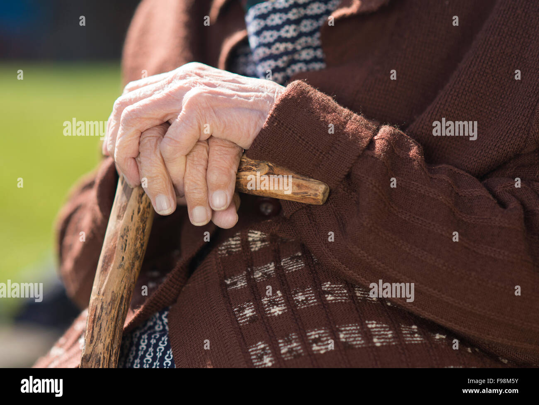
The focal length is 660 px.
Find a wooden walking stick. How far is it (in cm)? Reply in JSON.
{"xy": [134, 250], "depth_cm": 61.1}
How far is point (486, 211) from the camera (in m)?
0.574
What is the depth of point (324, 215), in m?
0.599
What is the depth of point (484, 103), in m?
0.622
